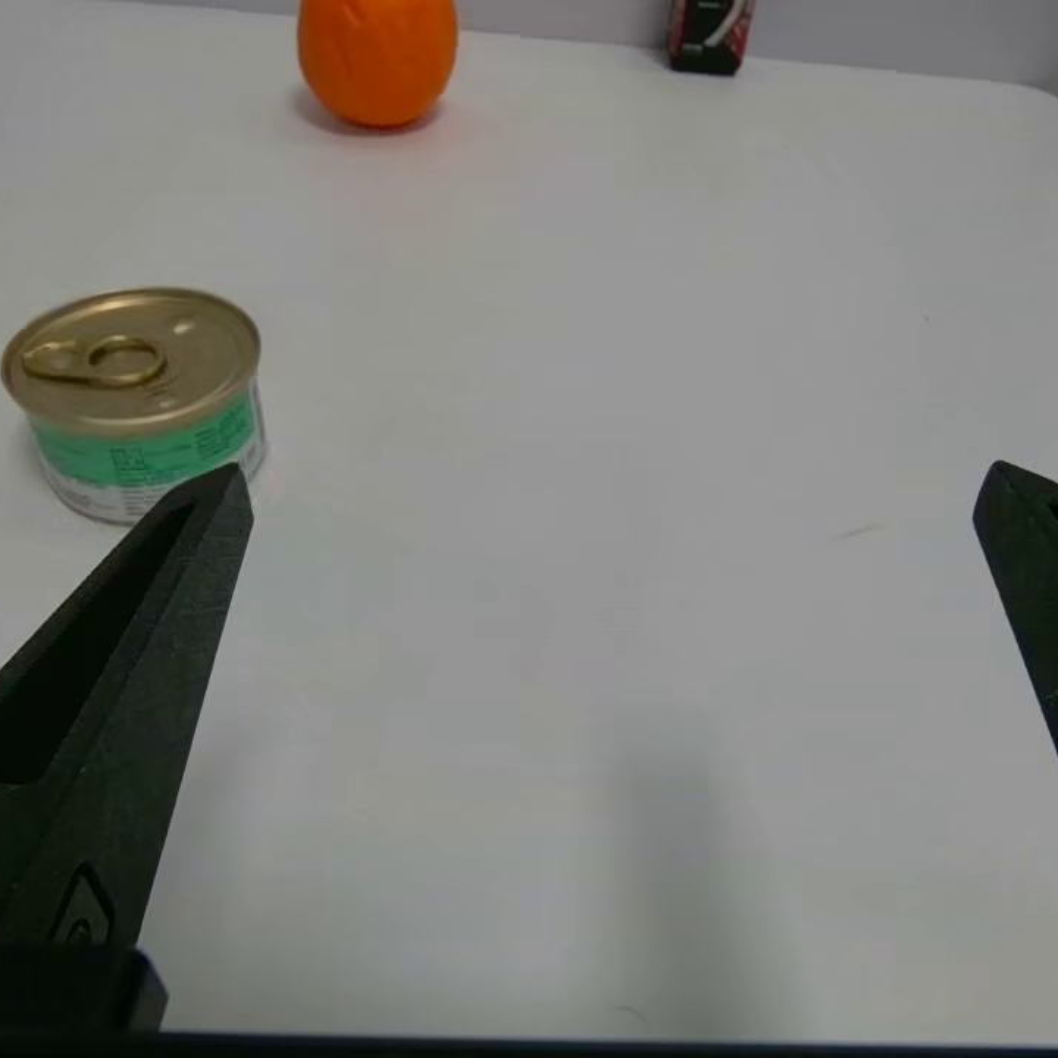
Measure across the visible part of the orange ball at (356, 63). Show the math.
Real size ≈ 6.9 cm
Opposite edges: (300, 63), (453, 63)
Size in the image = 453 − 300 = 153 px
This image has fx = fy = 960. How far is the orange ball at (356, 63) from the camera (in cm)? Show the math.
Distance from the camera = focal length × real size ÷ size in the image = 960 × 6.9 ÷ 153 = 43.3 cm
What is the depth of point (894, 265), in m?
0.401
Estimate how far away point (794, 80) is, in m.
0.557
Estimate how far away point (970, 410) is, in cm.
32.9
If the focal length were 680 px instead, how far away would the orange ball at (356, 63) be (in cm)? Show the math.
Distance from the camera = focal length × real size ÷ size in the image = 680 × 6.9 ÷ 153 = 30.7 cm
